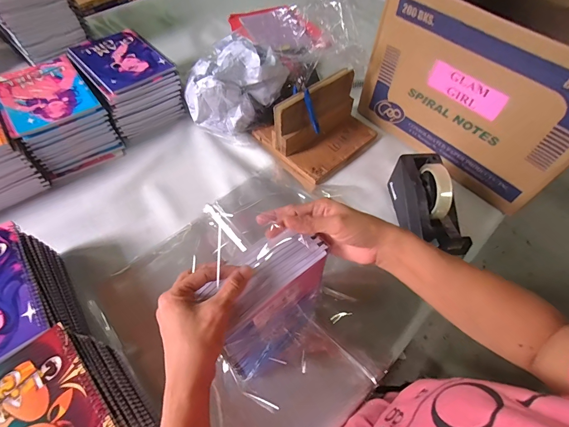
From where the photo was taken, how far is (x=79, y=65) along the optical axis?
663mm

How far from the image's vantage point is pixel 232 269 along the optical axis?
0.33 meters

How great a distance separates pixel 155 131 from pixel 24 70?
26.9cm

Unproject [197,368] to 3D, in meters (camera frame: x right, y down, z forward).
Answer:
(-0.073, 0.129, 0.266)

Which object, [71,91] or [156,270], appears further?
[71,91]

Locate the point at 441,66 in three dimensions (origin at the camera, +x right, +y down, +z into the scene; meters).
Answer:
(0.282, -0.263, 0.573)

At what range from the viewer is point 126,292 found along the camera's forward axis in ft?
1.76

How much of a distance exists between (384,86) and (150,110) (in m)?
0.51

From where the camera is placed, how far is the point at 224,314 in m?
0.29

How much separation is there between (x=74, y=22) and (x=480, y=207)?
102.1 cm

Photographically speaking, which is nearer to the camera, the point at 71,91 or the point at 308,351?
the point at 308,351

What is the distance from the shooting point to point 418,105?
651 mm

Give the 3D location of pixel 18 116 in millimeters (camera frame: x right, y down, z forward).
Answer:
(-484, -176, 583)

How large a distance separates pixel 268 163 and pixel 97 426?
19.96 inches

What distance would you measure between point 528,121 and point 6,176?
35.24 inches

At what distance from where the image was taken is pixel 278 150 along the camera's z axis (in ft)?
2.23

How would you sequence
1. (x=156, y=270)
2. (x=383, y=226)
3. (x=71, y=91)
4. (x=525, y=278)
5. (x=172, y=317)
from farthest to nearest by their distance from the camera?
(x=525, y=278) > (x=71, y=91) > (x=156, y=270) > (x=383, y=226) > (x=172, y=317)

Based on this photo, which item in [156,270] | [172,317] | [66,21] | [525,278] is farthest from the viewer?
[525,278]

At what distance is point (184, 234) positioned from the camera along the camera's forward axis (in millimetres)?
599

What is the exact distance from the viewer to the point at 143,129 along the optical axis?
72.2cm

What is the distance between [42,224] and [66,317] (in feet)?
0.77

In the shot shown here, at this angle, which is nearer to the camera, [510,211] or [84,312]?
[84,312]

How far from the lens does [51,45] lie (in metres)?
0.78
